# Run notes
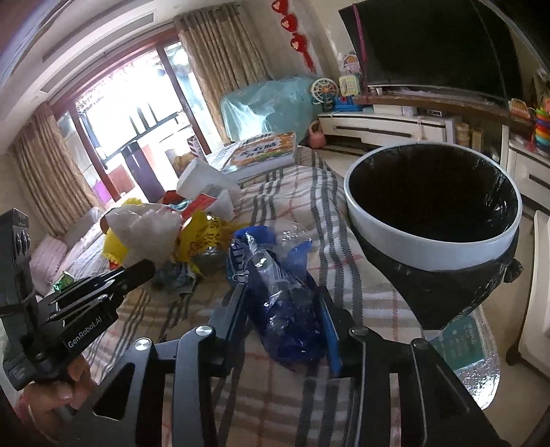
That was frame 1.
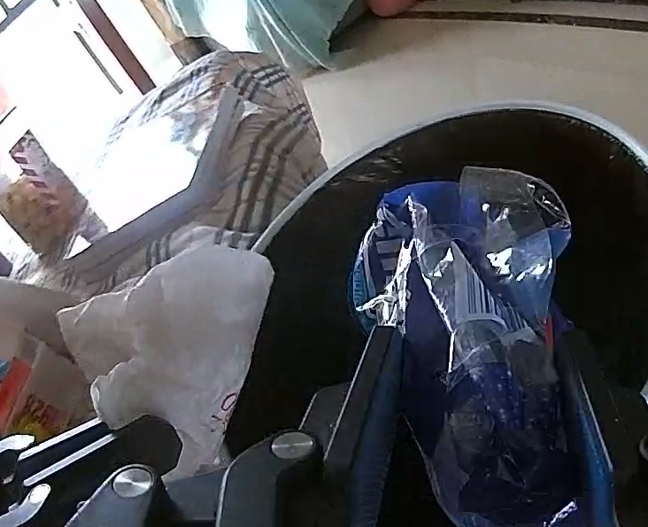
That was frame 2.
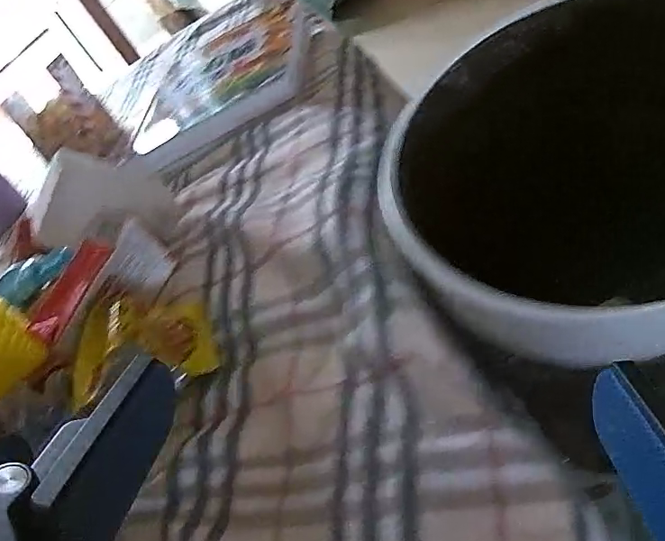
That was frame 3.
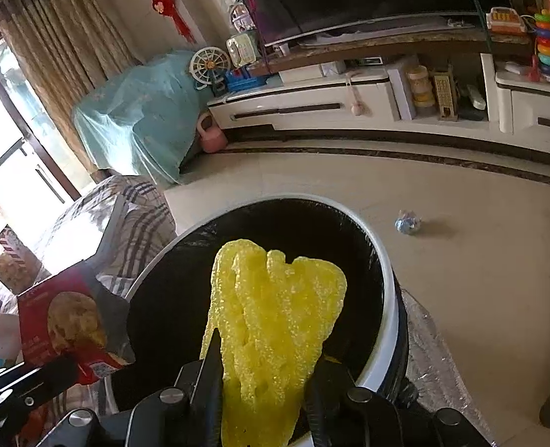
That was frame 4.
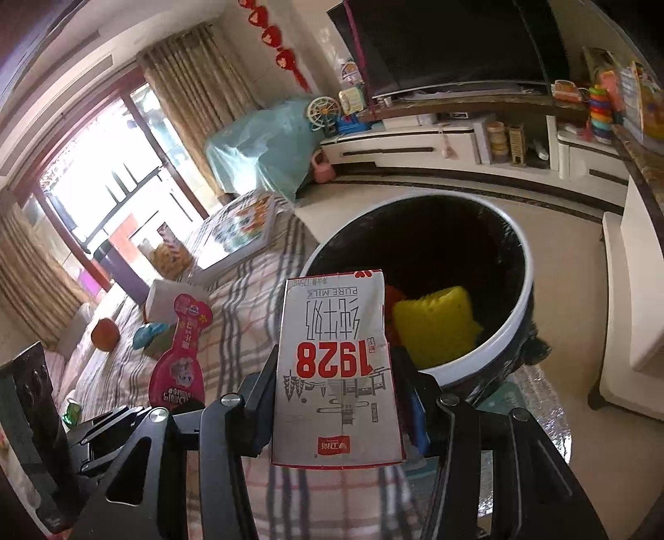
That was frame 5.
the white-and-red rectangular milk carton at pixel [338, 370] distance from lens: 91 mm
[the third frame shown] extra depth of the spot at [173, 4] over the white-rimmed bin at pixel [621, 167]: 1954 mm
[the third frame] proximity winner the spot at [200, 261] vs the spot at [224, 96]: The spot at [200, 261]
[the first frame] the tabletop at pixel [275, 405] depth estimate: 95 mm
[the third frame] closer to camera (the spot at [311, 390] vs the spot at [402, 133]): The spot at [311, 390]
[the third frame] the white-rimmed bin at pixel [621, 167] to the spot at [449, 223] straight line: 117 mm
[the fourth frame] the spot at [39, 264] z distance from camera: 472 mm
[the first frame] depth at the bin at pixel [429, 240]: 114 mm
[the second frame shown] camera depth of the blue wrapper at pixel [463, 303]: 115 mm
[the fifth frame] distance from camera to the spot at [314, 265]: 251 mm
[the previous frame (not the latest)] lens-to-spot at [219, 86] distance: 1731 mm
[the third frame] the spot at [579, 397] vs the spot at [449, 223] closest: The spot at [579, 397]
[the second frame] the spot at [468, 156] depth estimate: 250 mm
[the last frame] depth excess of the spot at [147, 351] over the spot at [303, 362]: 190 mm
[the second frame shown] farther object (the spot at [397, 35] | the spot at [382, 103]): The spot at [397, 35]
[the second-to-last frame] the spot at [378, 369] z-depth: 117 mm
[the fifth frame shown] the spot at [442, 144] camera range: 1051 mm
